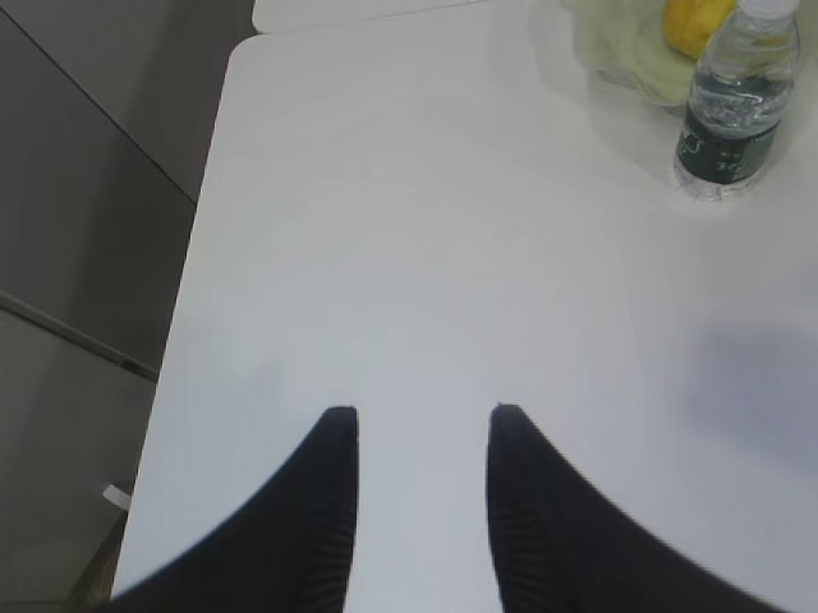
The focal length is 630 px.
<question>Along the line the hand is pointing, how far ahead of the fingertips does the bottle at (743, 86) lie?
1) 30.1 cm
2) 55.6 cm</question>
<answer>1</answer>
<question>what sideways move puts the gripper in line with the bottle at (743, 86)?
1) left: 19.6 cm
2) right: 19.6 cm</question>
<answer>2</answer>
